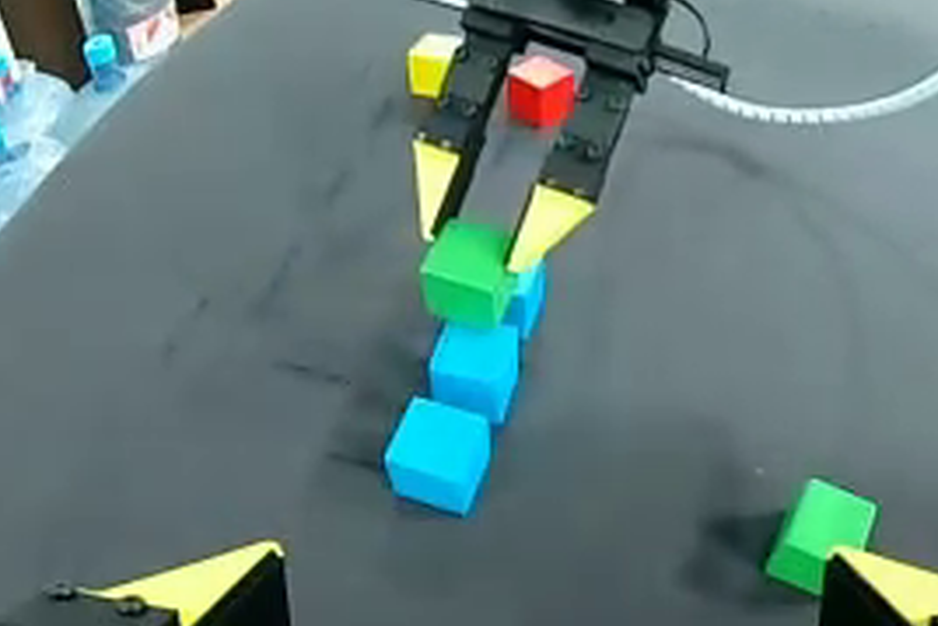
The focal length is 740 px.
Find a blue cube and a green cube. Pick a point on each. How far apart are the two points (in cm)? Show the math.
Blue cube: at (435, 456), depth ≈ 25.9 cm
Green cube: at (834, 519), depth ≈ 24.5 cm
Gap in the image plane ≈ 14.7 cm
Depth gap = 25.9 - 24.5 = 1.4 cm
Straight-line distance = sqrt(gap in the image plane^2 + depth gap^2) = sqrt(14.7^2 + 1.4^2) = 14.8 cm
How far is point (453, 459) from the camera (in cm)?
25.9
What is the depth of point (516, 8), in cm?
27.1
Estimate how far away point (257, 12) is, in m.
0.557
